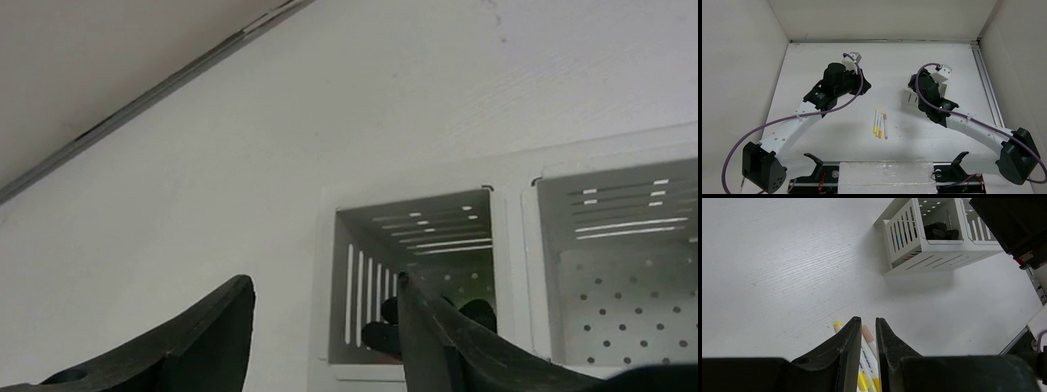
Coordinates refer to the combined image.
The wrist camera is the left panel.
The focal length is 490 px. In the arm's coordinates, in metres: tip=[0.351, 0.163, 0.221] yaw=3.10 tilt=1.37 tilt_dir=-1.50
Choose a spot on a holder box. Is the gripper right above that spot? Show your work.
Holder box: pixel (370, 372)
Spot straight below the gripper: (480, 374)
Error right in the picture: about -0.017 m
Error up in the picture: about -0.016 m
Picture right, in the arm's axes = (cos(yaw), sin(yaw)) = (cos(3.10), sin(3.10)) = (-0.999, 0.042)
Picture up, in the arm's axes = (-sin(yaw), cos(yaw)) = (-0.042, -0.999)
Move = error right * picture right + error up * picture up = -0.017 * (-0.999, 0.042) + (-0.016) * (-0.042, -0.999) = (0.018, 0.015) m
Target = tip + move = (0.351, 0.163) + (0.018, 0.015) = (0.369, 0.178) m
Length of the move = sqrt(0.018^2 + 0.015^2) = 0.023 m
Lined up (within 0.02 m)? 0.023 >= 0.02, so no
